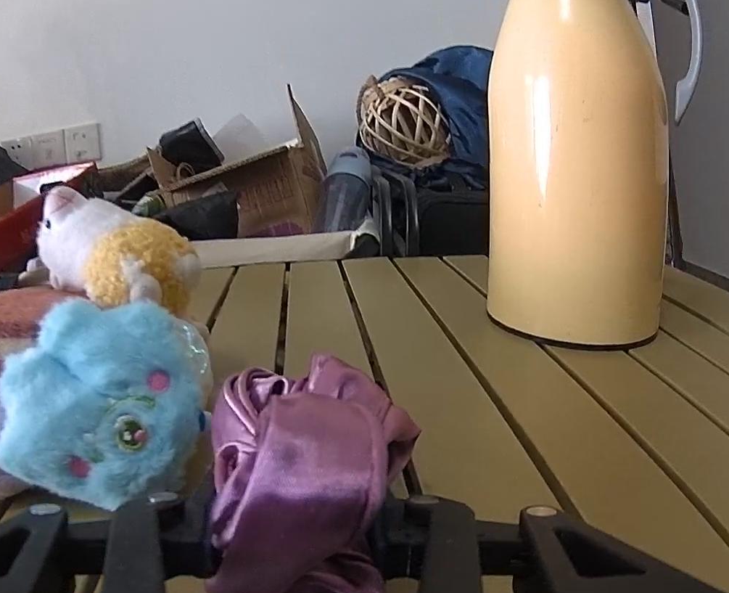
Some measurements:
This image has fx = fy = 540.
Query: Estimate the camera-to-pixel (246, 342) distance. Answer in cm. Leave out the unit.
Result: 38.4
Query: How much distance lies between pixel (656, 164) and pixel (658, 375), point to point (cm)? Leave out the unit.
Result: 14.0
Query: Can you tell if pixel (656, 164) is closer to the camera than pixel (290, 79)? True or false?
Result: true
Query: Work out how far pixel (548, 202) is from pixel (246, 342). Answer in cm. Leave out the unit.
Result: 23.3
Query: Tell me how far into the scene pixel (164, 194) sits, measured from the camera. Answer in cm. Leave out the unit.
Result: 80.9
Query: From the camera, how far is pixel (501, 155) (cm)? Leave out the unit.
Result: 36.9
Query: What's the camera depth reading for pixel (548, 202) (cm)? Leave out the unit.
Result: 33.9
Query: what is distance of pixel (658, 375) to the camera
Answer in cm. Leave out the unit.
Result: 30.6
